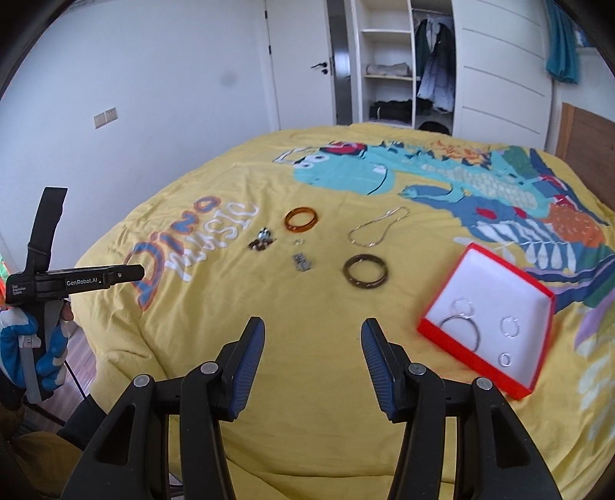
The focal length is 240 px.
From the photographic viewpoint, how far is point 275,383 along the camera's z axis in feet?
0.866

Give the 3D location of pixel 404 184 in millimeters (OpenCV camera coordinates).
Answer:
(258, -223, 611)

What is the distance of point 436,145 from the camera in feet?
2.982

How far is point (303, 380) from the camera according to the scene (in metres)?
0.266

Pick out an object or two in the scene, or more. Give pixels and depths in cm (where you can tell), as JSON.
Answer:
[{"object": "yellow bedspread", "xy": [308, 327], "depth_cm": 32.3}, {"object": "tiny ring", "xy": [299, 241]}, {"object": "big silver hoop", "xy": [459, 333]}, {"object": "red box", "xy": [488, 319], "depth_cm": 28.9}, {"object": "dark bangle", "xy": [364, 271]}, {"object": "open wardrobe", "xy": [388, 65], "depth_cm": 121.4}]

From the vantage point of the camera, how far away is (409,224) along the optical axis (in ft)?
1.554

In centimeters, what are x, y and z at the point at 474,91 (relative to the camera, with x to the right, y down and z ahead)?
(102.2, -108.7, 93.7)

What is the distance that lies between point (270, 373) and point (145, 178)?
165.7cm

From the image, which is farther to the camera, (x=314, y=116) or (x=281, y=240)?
(x=314, y=116)

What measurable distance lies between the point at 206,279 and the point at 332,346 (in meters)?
0.256

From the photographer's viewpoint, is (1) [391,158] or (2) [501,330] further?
(1) [391,158]

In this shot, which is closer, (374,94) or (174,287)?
(174,287)

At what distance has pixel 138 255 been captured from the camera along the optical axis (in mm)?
476

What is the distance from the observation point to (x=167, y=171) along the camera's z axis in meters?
1.418

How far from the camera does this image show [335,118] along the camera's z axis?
5.732 feet

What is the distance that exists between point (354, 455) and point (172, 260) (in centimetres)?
47.4

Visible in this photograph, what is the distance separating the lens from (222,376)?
0.072m

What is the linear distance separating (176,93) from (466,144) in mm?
1936
